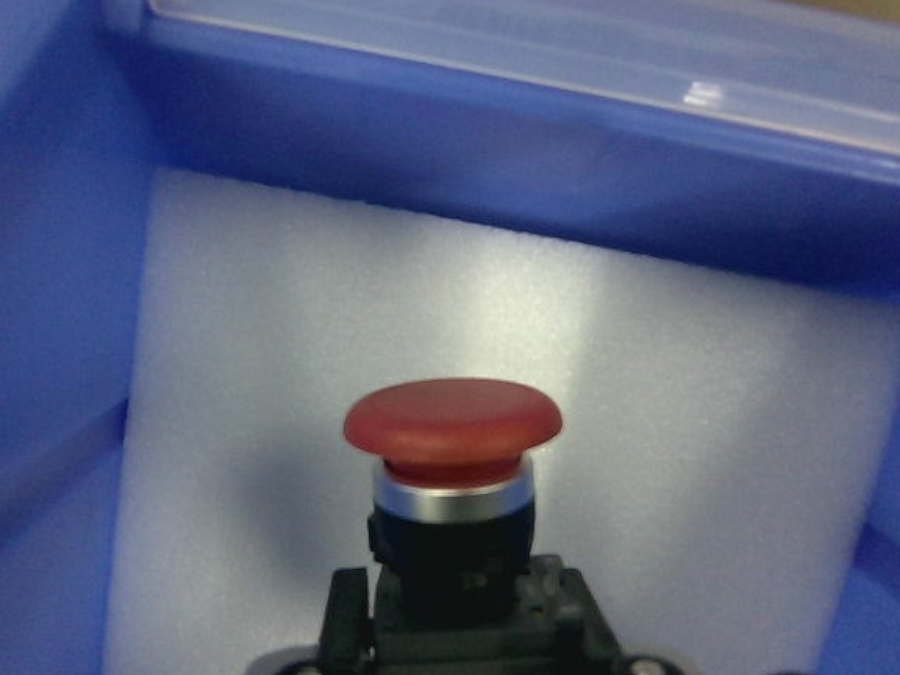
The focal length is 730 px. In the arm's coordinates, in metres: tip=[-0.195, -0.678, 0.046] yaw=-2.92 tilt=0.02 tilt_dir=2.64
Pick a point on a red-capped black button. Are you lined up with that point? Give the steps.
Red-capped black button: pixel (453, 422)
Where the gripper would land: (456, 613)
Offset right in the image ~ -0.002 m
Offset up in the image ~ 0.049 m
Image right, in the arm's axes = (cos(yaw), sin(yaw)) = (cos(-2.92), sin(-2.92)) = (-0.976, -0.220)
Image up, in the arm's axes = (-sin(yaw), cos(yaw)) = (0.220, -0.976)
Move = offset right * image right + offset up * image up = -0.002 * (-0.976, -0.220) + 0.049 * (0.220, -0.976) = (0.013, -0.047) m
Goal = tip + move = (-0.195, -0.678) + (0.013, -0.047) = (-0.182, -0.725) m
Distance to move = sqrt(0.013**2 + (-0.047)**2) = 0.049 m
Lined up (within 0.02 m)? 0.049 >= 0.02, so no
